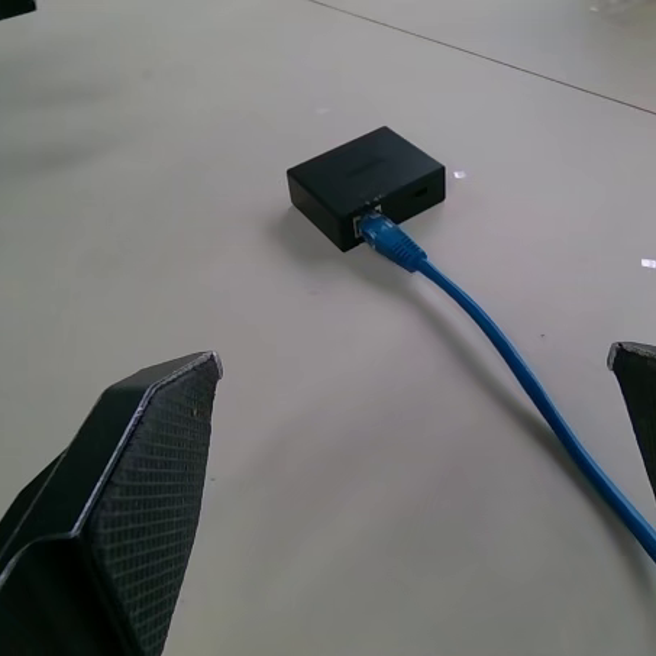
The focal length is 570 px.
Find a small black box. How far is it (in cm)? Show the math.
Position in the image: (377, 173)
Opposite edges: (306, 216), (424, 155)
Apparent size = sqrt((424 - 306)^2 + (216 - 155)^2) = 133 px
Physical size ≈ 6.0 cm
Depth = focal length * physical size / apparent size = 570 * 6.0 / 133 = 25.7 cm
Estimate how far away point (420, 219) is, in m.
0.256
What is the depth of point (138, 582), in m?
0.066
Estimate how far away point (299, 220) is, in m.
0.266
